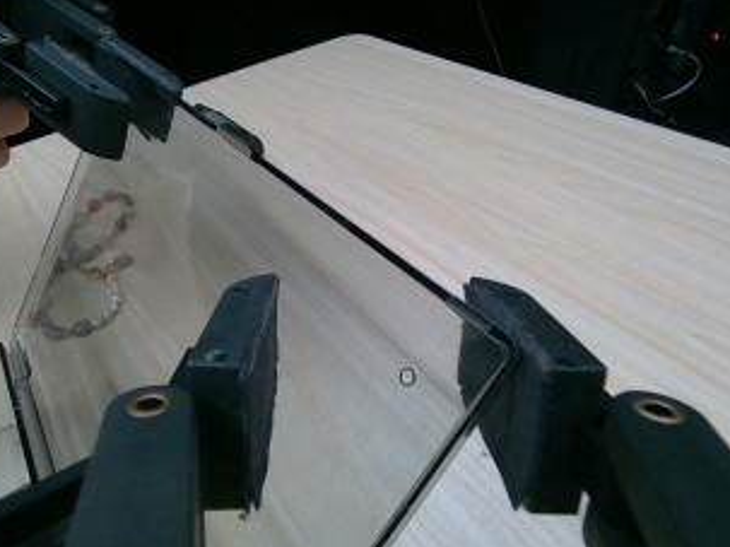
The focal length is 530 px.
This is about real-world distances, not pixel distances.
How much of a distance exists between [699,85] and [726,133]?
0.131 metres

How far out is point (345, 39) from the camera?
603mm

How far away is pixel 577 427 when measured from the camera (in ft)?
0.236

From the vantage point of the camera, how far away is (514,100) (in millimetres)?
457

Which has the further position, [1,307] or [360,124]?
[360,124]

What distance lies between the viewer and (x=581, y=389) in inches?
2.78

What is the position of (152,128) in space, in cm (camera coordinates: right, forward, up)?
(-7.8, 18.7, 5.3)

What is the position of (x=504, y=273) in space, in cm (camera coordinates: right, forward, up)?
(7.5, 29.2, 0.0)

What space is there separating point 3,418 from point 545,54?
138.8 cm

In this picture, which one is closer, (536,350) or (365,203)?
(536,350)

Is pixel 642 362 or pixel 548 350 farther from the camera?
pixel 642 362

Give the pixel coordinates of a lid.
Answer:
(316, 316)

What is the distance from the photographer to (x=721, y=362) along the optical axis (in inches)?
9.52

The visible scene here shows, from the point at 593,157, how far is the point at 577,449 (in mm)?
347

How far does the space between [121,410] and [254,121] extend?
427 mm

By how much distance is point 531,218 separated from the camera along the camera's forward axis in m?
0.329

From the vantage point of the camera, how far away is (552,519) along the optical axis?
192mm

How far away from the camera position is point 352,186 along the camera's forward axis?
0.366 metres
